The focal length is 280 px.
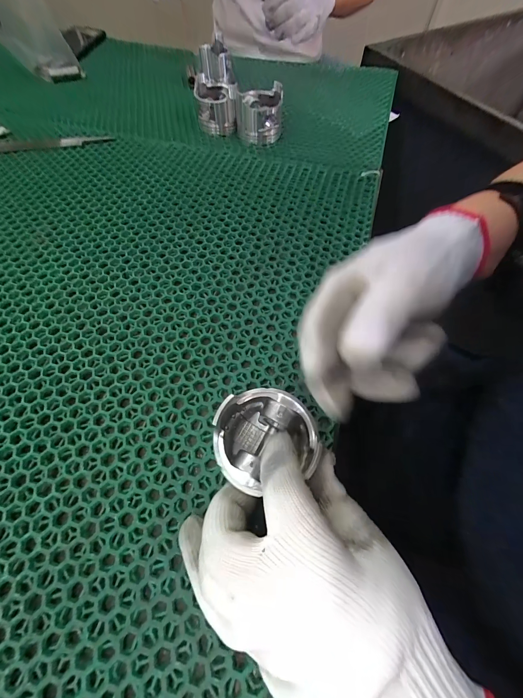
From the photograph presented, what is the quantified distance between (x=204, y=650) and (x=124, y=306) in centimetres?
25.6

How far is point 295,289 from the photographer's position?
278 millimetres

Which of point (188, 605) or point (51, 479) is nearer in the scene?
point (188, 605)

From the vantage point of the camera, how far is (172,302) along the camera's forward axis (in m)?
0.27

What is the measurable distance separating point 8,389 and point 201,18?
2.717 ft

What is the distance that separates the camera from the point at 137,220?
0.32m

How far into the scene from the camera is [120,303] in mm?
266

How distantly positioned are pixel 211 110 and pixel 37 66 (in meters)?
0.36

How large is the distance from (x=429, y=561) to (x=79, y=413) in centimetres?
28.4

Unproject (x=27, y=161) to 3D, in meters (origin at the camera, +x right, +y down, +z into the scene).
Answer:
(-0.307, -0.245, 0.364)

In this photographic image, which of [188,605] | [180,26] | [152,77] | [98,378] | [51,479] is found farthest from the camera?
[180,26]

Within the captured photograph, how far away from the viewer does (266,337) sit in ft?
0.83

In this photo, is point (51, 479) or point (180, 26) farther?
point (180, 26)

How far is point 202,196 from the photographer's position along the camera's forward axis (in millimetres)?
339

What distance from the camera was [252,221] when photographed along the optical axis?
1.049 ft

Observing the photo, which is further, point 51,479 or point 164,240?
point 164,240

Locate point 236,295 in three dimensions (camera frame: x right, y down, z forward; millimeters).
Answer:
(-25, -53, 275)

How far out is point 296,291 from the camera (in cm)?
27.5

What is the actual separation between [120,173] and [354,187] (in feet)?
0.98

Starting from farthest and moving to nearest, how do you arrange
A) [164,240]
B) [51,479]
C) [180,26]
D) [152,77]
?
[180,26]
[152,77]
[164,240]
[51,479]

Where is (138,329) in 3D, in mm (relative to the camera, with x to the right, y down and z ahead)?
(-112, -18, 253)

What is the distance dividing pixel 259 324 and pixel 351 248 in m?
0.14

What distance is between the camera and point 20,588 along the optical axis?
0.553ft
